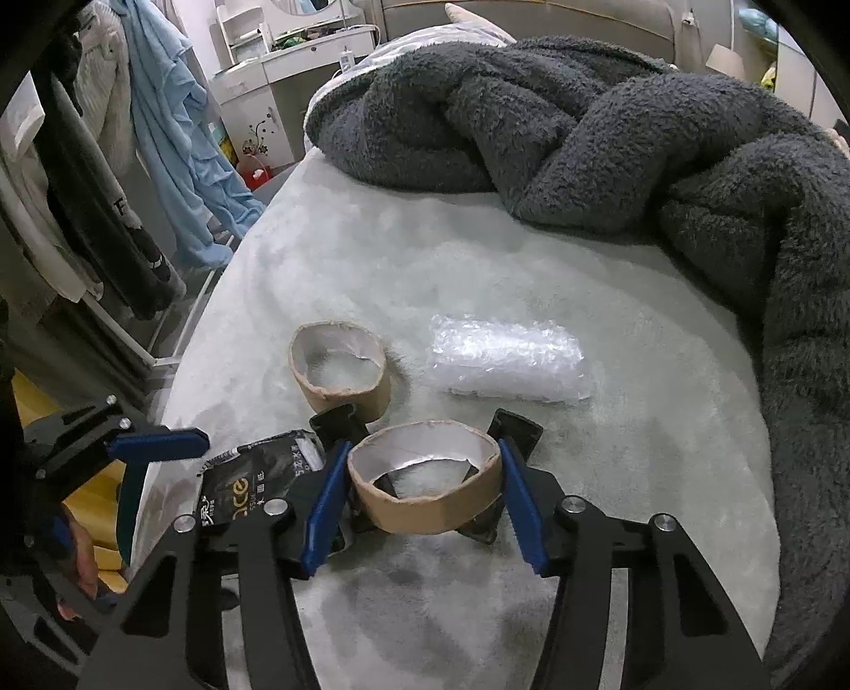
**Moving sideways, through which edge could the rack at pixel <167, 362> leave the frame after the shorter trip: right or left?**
left

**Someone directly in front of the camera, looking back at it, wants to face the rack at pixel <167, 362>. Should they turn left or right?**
right

